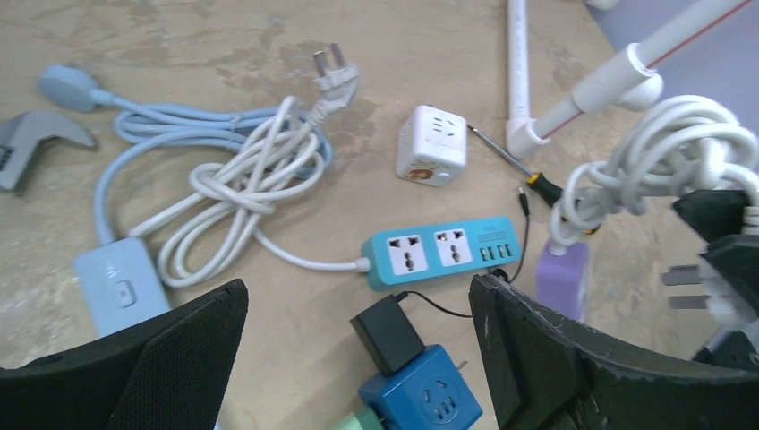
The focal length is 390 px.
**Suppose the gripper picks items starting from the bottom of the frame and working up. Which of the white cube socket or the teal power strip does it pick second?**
The white cube socket

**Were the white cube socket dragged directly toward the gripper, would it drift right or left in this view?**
Left

